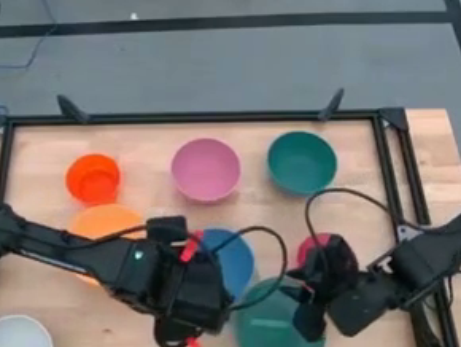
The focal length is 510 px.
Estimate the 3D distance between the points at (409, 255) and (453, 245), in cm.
6.0
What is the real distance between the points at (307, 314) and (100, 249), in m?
0.365
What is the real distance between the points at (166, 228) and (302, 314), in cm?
25.5
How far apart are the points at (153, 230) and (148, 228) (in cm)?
0.9
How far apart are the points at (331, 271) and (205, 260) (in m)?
0.205
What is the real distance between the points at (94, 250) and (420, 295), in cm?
45.3
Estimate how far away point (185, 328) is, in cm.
74.8
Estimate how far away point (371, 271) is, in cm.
73.2
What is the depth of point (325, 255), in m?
0.795
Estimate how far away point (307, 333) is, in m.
0.795
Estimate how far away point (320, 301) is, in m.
0.822
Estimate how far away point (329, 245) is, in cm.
85.8
